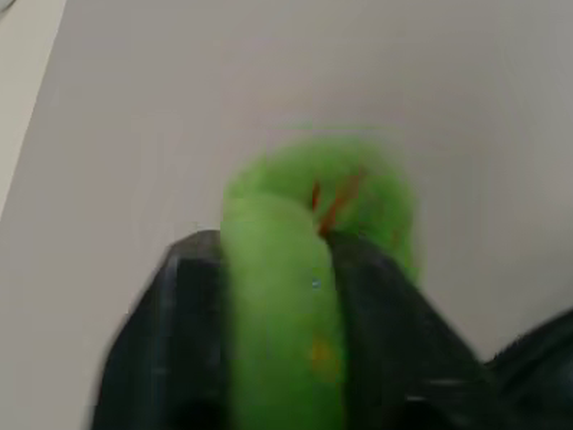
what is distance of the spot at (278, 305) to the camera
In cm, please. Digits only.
6.8
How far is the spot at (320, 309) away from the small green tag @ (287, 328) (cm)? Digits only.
0.5
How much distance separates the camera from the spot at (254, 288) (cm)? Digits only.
6.9
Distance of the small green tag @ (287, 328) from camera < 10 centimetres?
yes
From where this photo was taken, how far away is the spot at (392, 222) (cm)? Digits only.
10.7
